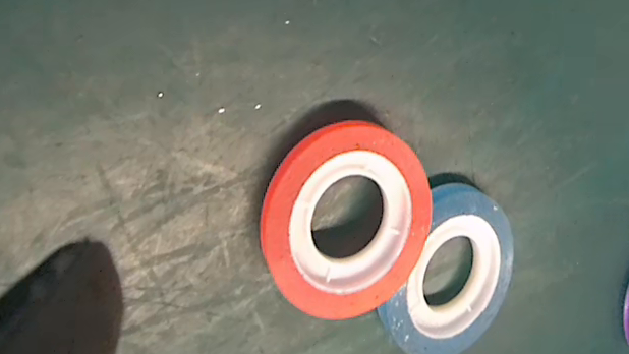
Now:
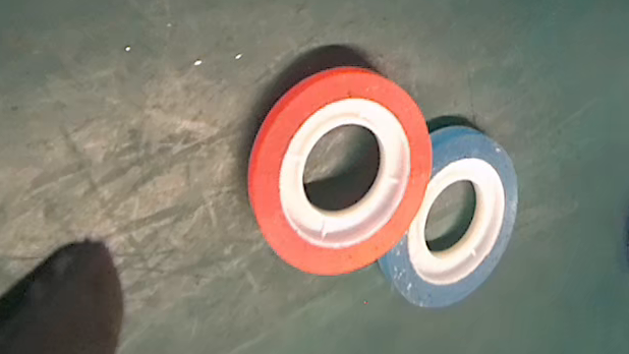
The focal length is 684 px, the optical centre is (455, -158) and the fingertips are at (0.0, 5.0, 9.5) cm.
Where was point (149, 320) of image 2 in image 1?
out of view
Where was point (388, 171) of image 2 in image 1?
[390, 222]
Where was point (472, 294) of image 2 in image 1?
[467, 350]
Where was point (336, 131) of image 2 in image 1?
[344, 181]
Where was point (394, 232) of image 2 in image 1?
[394, 282]
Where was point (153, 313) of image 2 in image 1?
[167, 347]
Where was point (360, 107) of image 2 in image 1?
[367, 159]
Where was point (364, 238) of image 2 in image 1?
[366, 286]
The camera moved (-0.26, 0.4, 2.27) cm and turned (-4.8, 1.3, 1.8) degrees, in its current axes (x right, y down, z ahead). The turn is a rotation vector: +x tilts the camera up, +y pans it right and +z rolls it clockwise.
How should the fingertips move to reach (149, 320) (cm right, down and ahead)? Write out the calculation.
In image 1: out of view, so can't triangulate
Depth ≈ 17.9 cm
Right of the camera ≈ -8.0 cm
Down from the camera ≈ 11.7 cm
From the fingertips = (right, down, depth) − fingertips = (-8.0, 11.7, 17.9) − (0.0, 5.0, 9.5) = (-8.0, 6.7, 8.4) cm
Would closing now pinch that exact spot? no
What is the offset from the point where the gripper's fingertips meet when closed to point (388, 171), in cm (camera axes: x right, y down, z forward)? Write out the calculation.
In image 1: (390, 222)
Lens distortion: small, but non-square pixels can throw off triangulation
Depth ≈ 20.9 cm
Right of the camera ≈ -2.1 cm
Down from the camera ≈ 9.4 cm
From the fingertips = (right, down, depth) − fingertips = (-2.1, 9.4, 20.9) − (0.0, 5.0, 9.5) = (-2.1, 4.4, 11.4) cm
Would closing now pinch that exact spot? no
